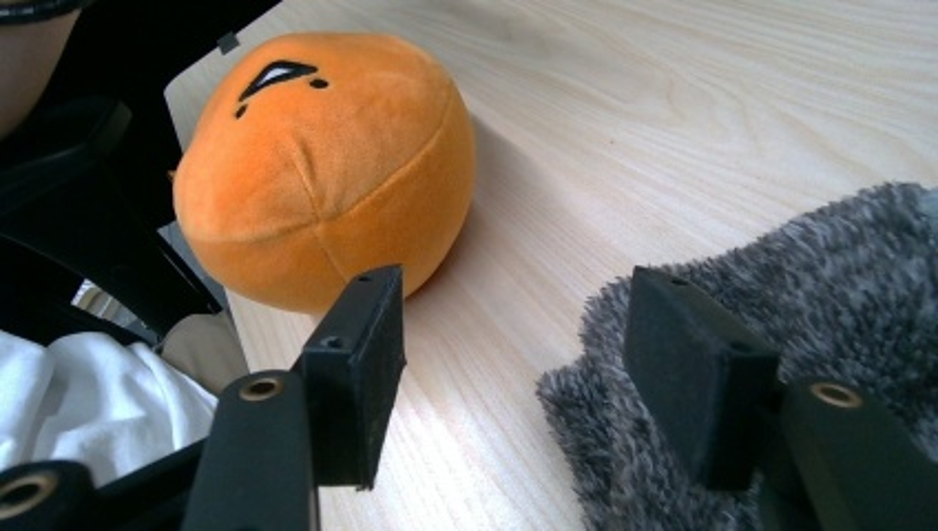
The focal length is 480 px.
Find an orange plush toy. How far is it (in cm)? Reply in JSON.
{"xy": [324, 182], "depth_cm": 16.2}
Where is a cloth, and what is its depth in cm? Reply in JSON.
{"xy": [102, 408], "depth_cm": 30.7}
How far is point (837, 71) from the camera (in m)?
0.205
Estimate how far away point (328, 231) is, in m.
0.164
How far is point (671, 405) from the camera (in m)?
0.077
